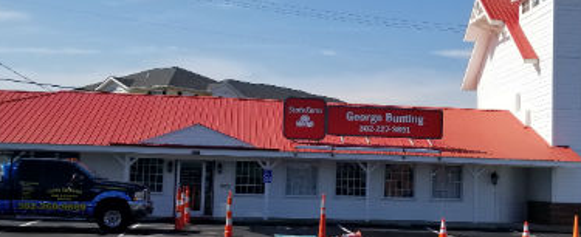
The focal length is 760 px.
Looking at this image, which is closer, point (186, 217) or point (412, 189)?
point (186, 217)

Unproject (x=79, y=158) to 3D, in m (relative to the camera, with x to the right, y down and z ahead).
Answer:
(-7.14, 1.37, 26.24)

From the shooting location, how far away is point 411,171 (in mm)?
27574

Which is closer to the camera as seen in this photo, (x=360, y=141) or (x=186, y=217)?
(x=186, y=217)

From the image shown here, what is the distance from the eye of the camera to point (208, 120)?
92.8ft

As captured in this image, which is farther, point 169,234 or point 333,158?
point 333,158

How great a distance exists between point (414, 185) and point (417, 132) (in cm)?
193

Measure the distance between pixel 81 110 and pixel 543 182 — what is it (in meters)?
17.3

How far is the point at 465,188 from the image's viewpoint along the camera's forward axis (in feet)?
90.9

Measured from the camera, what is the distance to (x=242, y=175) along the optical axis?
26952 millimetres

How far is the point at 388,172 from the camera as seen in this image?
90.2ft

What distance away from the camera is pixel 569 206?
27.0 meters

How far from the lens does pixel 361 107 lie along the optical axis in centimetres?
2720

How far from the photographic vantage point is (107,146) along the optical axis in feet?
82.0

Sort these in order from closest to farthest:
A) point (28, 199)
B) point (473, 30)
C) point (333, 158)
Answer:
1. point (28, 199)
2. point (333, 158)
3. point (473, 30)

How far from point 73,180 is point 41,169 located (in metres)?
0.85

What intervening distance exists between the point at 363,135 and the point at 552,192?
23.6ft

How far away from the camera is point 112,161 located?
26372 millimetres

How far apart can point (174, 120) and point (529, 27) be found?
1441cm

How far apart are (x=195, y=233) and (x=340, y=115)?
8439mm

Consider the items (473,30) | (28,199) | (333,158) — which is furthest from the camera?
(473,30)

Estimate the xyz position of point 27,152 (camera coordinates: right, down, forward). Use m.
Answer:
(-8.70, 1.13, 25.65)

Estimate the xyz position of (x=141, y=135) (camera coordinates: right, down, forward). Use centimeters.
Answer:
(-503, 58, 2609)
